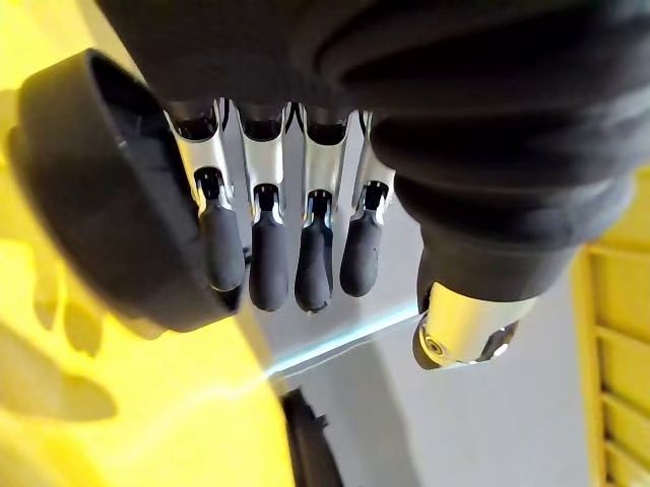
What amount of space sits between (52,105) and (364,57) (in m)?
0.09

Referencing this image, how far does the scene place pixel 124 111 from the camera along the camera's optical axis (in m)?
0.13

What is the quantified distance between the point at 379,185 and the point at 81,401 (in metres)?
0.14

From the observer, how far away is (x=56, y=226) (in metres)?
0.12

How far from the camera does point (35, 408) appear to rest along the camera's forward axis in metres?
0.09

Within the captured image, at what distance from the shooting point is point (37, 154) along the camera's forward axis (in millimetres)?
86

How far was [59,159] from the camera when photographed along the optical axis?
0.287 ft

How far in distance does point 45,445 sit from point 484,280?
0.13 m

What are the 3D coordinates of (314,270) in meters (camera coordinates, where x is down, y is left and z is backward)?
(0.008, 0.008, -0.134)

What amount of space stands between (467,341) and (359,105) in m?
0.08

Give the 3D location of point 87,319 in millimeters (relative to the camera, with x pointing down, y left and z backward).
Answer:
(28, 103, -130)

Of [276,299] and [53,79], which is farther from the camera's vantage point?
[276,299]

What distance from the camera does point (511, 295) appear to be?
77 mm

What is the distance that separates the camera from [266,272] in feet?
0.44

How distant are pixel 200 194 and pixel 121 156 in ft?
0.12

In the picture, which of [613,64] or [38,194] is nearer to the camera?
[613,64]

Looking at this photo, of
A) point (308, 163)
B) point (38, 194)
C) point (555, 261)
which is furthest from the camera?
point (308, 163)

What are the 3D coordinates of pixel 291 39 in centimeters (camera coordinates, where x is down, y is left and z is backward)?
(-3.9, 0.7, -5.7)

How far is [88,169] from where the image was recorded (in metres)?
0.09

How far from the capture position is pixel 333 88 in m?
0.07

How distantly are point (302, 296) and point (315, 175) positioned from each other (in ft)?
0.17

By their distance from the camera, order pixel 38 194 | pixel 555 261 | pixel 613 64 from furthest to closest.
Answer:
pixel 38 194 → pixel 555 261 → pixel 613 64
